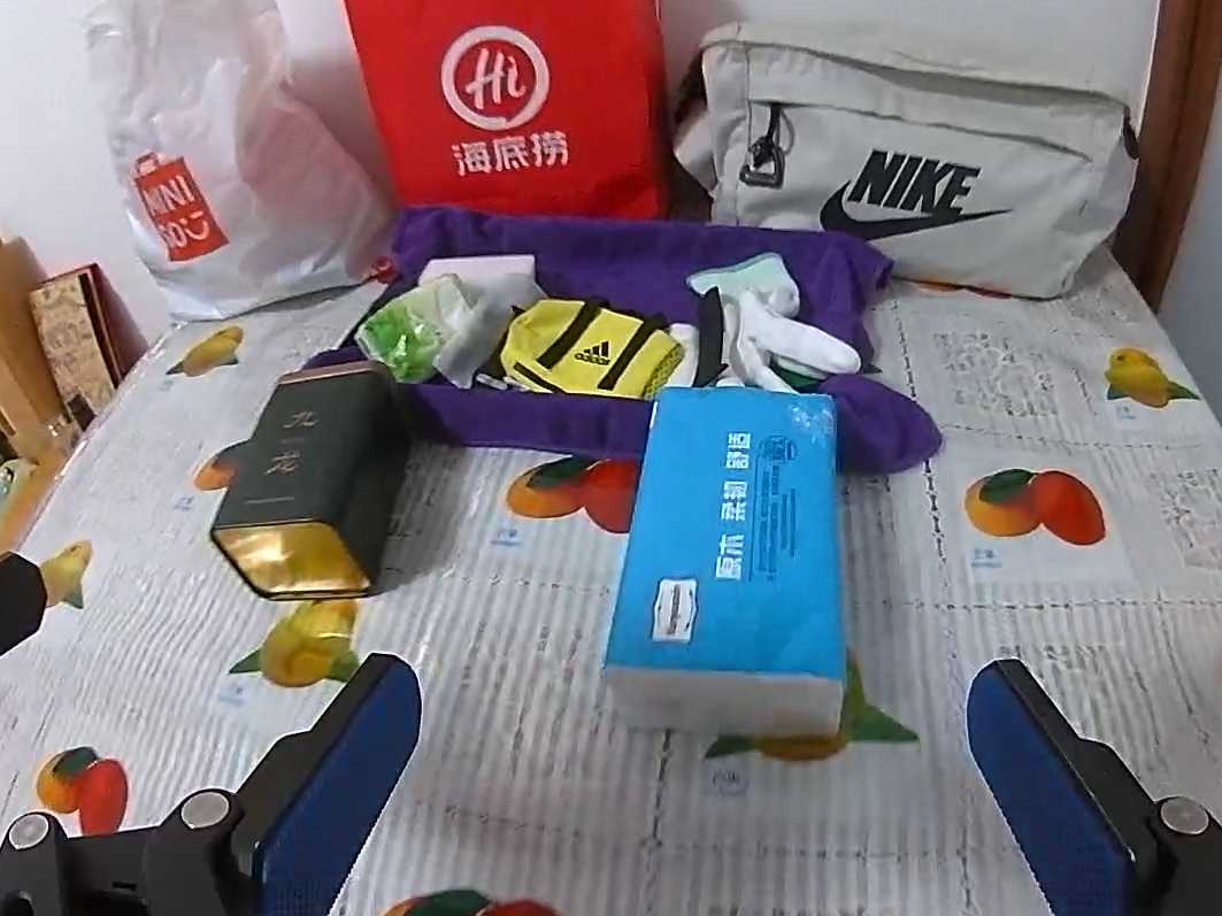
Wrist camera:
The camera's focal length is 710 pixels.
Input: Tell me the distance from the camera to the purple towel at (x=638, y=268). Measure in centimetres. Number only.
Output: 52.5
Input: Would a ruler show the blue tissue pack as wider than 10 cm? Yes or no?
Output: No.
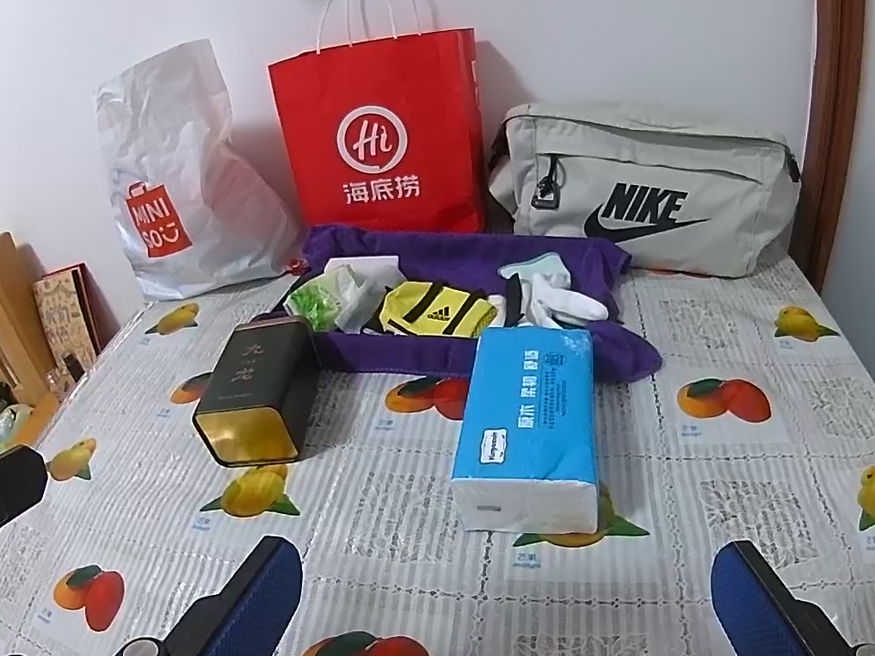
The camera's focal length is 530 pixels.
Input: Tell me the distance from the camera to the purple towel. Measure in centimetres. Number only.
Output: 60.9
